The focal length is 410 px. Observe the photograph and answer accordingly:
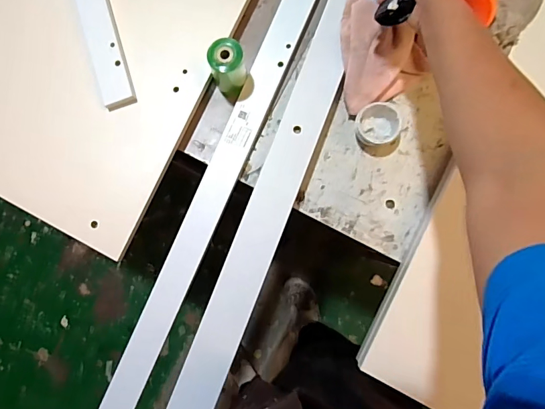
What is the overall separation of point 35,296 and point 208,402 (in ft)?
3.260

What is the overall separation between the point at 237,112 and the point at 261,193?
0.441 ft

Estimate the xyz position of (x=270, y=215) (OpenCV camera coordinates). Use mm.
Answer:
(-6, 14, 560)

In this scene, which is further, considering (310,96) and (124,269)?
(124,269)

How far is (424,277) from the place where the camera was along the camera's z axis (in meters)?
0.552

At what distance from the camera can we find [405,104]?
610 millimetres

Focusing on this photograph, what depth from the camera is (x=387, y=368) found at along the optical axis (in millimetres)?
547

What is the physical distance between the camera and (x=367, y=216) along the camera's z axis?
0.607 m

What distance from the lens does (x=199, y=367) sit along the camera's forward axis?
21.24 inches

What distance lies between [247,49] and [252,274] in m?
0.345

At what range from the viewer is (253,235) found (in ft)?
1.832

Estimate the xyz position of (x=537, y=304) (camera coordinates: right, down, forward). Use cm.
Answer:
(13.8, 5.2, 24.5)

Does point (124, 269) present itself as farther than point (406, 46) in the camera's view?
Yes

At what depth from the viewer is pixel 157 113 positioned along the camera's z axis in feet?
1.908

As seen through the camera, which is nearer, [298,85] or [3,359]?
[298,85]

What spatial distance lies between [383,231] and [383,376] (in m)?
0.186

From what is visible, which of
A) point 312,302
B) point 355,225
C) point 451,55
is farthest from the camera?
point 312,302

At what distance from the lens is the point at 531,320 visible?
0.789 ft

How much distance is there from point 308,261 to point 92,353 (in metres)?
0.740

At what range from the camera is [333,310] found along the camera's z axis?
125.3cm

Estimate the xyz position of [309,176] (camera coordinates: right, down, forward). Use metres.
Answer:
(0.050, -0.042, 0.608)

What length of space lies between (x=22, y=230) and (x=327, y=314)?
1012mm

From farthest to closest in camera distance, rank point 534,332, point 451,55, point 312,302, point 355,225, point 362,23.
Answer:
point 312,302, point 355,225, point 362,23, point 451,55, point 534,332
